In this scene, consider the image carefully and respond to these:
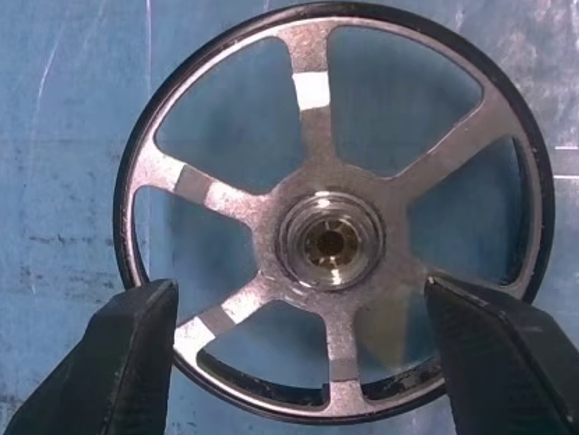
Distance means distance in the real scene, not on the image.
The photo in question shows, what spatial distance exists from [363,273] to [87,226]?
0.08 m

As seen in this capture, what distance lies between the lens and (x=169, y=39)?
0.13 meters

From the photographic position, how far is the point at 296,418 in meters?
0.12

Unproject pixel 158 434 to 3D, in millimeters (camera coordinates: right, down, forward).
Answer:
(-20, 33, 80)

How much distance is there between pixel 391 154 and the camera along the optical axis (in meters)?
0.12

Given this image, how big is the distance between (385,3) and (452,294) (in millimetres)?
63

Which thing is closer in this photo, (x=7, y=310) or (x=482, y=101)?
(x=482, y=101)

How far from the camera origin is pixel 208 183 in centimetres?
11.6

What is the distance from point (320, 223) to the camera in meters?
0.11

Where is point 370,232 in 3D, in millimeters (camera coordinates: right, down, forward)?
(16, 3, 110)

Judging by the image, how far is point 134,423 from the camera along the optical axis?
68 mm

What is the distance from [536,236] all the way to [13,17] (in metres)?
0.14

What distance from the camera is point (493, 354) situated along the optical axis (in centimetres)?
8.2

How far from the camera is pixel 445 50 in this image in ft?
0.36

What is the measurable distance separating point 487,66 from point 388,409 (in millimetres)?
73

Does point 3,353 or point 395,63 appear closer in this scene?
point 395,63

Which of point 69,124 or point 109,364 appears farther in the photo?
point 69,124

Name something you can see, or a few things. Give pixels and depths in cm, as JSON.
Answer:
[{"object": "spoked rotor", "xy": [335, 211], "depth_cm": 11.0}]
